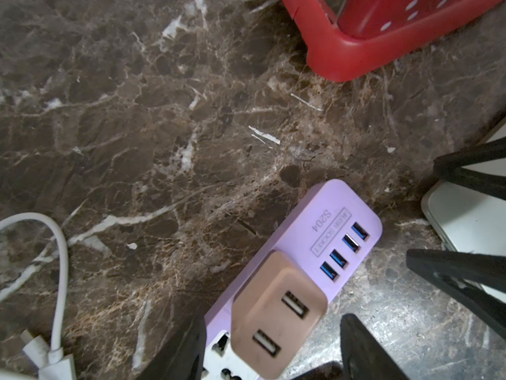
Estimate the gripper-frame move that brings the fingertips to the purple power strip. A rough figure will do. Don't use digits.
Right four centimetres / up one centimetre / forward six centimetres.
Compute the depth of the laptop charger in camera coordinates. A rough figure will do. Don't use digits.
Nine centimetres.
